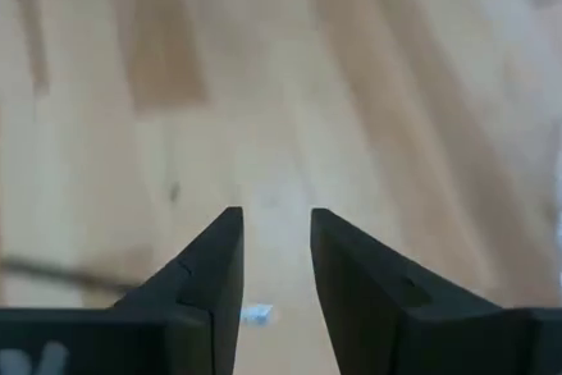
sideways move to the blurred brush at 71,275 (cm): 9.0 to the left
the blurred brush at 71,275 ahead of fingertips along the approach axis (cm): 6.7
Image up/down needed from the tool axis for the blurred brush at 71,275: down
